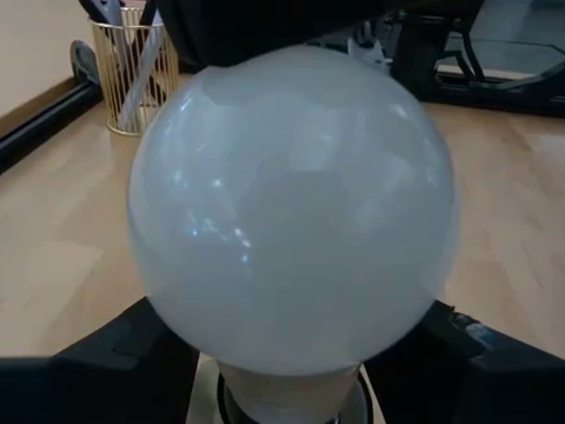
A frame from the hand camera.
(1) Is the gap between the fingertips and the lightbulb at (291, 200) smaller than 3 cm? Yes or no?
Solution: No.
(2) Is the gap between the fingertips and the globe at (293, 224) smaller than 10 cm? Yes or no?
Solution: Yes.
